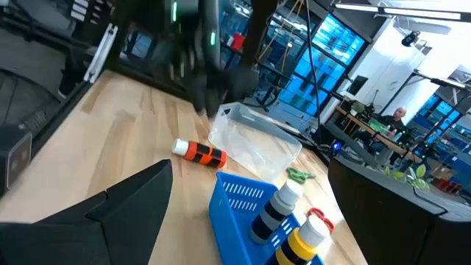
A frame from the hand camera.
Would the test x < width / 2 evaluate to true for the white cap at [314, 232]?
No

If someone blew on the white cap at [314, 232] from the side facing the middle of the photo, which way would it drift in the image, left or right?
Right

